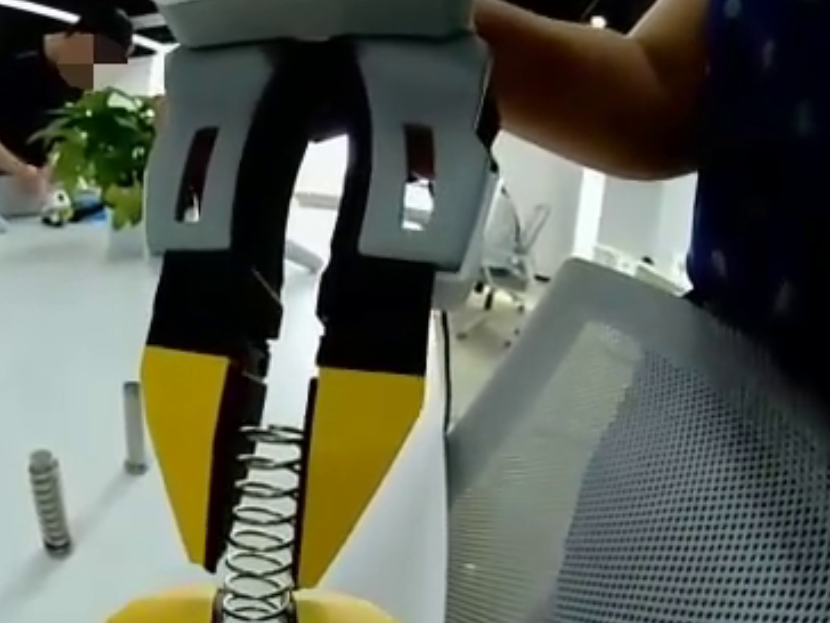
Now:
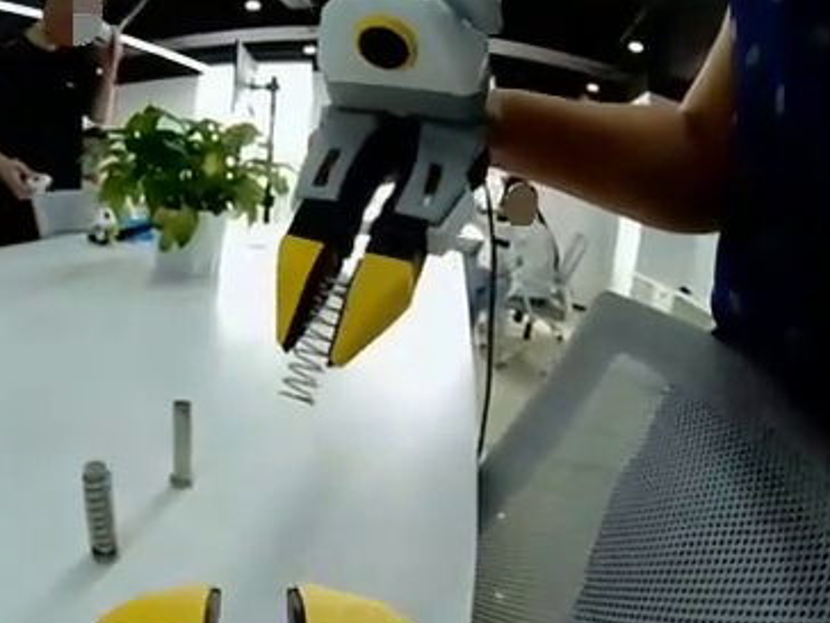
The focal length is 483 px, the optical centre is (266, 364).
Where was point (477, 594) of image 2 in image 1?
[450, 573]
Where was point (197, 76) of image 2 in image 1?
[152, 55]
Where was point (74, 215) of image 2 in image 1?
[26, 198]
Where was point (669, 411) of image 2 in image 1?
[646, 378]
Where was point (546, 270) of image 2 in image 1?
[506, 240]
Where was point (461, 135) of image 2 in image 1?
moved
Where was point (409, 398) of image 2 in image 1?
hidden
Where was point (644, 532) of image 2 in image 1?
[624, 505]
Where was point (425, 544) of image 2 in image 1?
[392, 522]
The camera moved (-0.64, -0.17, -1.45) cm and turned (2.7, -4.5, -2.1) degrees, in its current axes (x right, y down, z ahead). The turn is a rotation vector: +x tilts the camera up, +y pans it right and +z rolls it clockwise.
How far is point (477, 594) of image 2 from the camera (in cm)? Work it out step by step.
In image 1: (450, 573)
Lens distortion: too large to triangulate
Estimated depth ≈ 23.3 cm
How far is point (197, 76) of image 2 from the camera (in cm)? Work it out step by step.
In image 1: (152, 55)
Lens distortion: too large to triangulate
Estimated depth ≈ 537.8 cm
